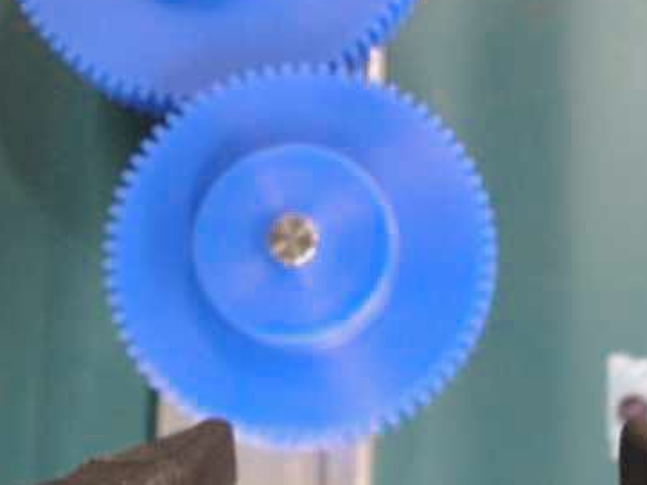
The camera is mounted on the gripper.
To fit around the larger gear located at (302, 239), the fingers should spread 9.8 cm.
